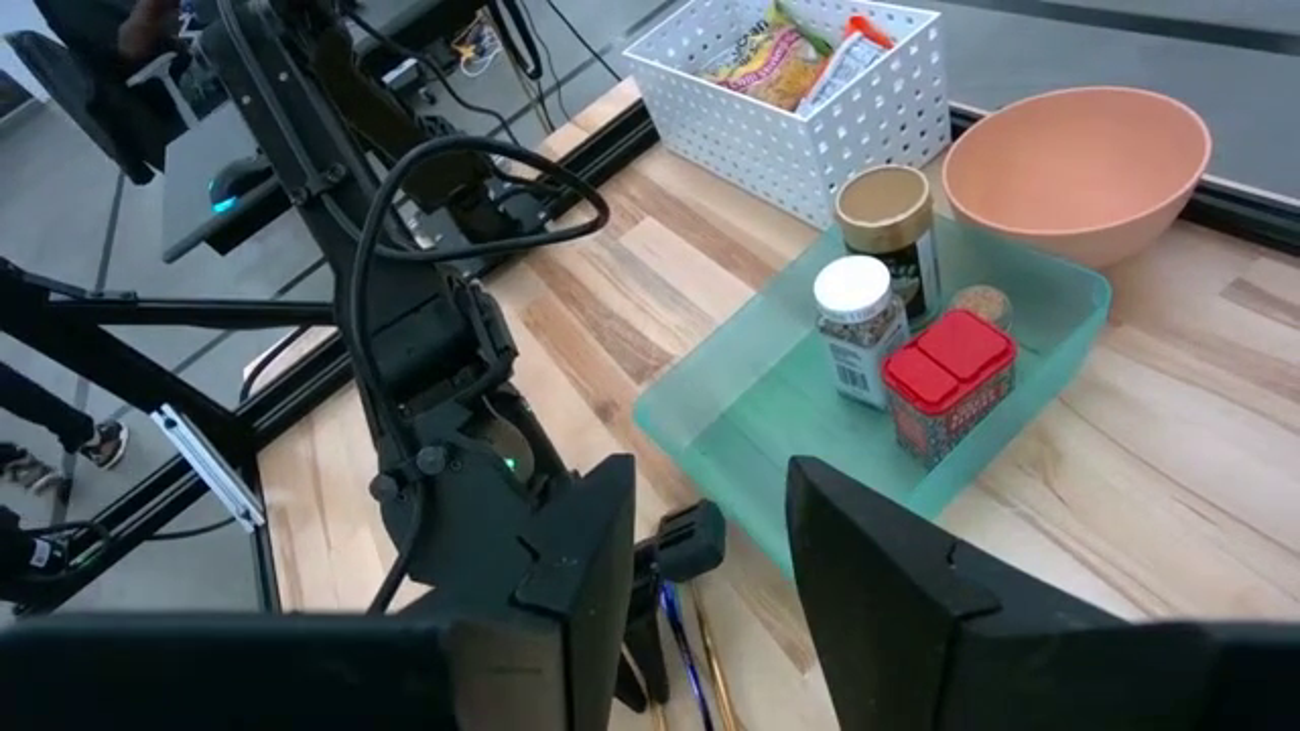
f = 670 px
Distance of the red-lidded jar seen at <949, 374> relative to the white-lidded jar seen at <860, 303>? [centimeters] roughly 6.4 cm
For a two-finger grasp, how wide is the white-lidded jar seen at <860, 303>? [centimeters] roughly 5.2 cm
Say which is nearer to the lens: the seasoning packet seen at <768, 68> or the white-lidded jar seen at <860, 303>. the white-lidded jar
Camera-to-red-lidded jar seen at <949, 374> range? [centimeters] roughly 36.7 cm
